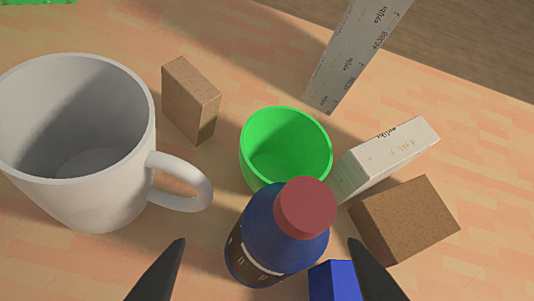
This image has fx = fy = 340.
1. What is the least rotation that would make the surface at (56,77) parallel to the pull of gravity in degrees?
1 deg.
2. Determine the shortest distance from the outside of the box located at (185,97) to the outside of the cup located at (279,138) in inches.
1 inch.
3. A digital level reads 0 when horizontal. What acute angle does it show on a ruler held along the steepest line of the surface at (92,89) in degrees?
89 deg.
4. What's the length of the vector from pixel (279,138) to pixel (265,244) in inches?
5 inches.
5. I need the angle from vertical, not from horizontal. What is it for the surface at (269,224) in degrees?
31 deg.
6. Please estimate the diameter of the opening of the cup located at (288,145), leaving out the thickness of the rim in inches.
3 inches.
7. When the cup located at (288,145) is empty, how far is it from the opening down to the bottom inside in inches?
2 inches.
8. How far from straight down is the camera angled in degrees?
33 deg.
